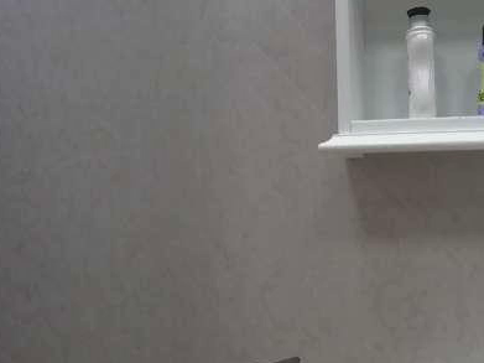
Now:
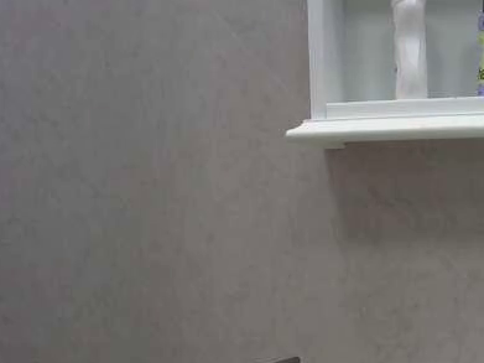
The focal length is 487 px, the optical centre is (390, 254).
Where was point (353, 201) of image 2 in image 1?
[371, 203]
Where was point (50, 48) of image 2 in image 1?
[105, 71]
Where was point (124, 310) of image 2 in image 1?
[167, 299]
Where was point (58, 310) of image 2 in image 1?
[107, 299]
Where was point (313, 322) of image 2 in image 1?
[335, 308]
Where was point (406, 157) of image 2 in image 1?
[417, 166]
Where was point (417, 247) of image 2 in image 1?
[426, 242]
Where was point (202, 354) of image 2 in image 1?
[236, 338]
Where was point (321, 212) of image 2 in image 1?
[342, 213]
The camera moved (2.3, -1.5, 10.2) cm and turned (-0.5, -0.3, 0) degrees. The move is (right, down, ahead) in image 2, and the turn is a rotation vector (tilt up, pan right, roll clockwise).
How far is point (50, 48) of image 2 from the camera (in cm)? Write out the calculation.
Same point in image 1: (105, 71)
Lens distortion: too large to triangulate
Depth ≈ 67.7 cm
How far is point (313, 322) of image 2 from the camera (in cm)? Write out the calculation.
Same point in image 1: (335, 308)
Lens distortion: small
Without the rotation = (335, 308) rotated by (0.5, 0.3, 0) degrees = (338, 304)
Disparity in x = 338 − 313 = 25 px
Pixels from centre = 338 − 390 = -52 px
Depth = (focal length × move right − pixels from centre × move ahead) ÷ disparity = (487 × 2.3 − (-52) × 10.2) ÷ 25 = (1120.1 − (-530.4)) ÷ 25 = 1650.5 ÷ 25 = 66.0 cm
